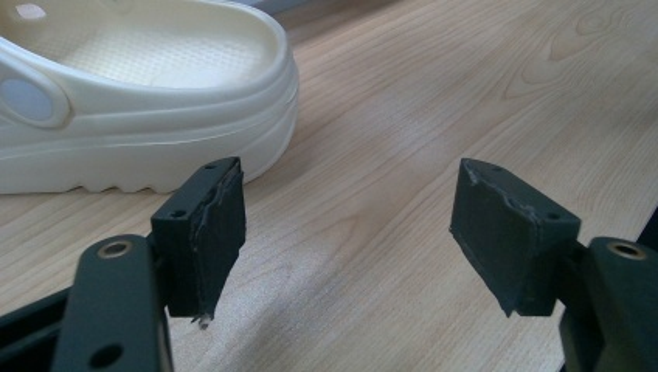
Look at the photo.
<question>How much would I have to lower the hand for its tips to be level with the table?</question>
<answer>5.6 centimetres.</answer>
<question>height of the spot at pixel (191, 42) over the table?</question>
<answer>2.7 centimetres.</answer>
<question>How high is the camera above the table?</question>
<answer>14.1 centimetres.</answer>
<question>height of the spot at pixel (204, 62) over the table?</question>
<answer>2.4 centimetres.</answer>
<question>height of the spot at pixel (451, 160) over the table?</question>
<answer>0.0 centimetres.</answer>
